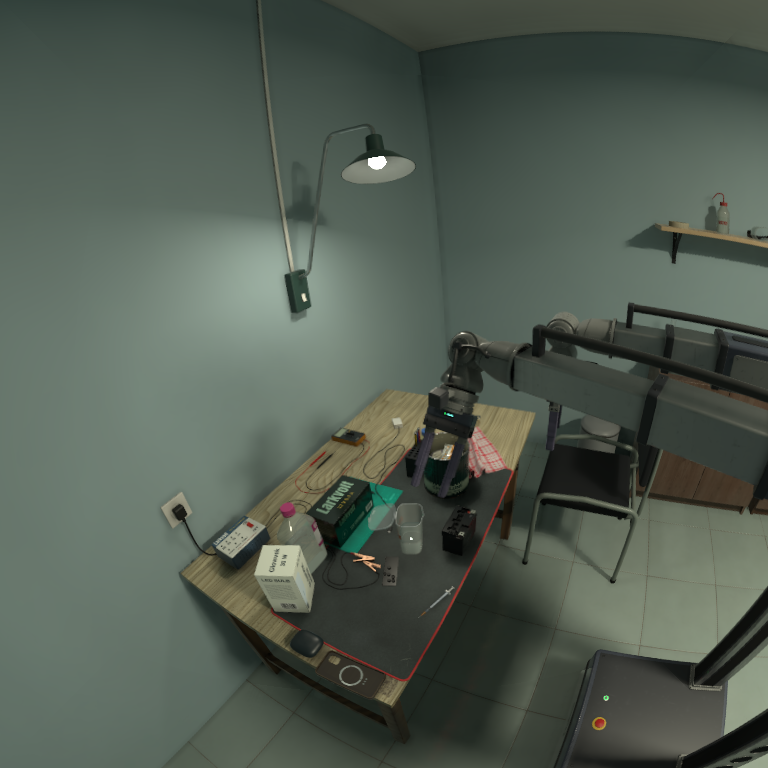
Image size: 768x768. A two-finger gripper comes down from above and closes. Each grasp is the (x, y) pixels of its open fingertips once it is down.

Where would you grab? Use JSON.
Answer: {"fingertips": [[295, 657], [315, 631]]}

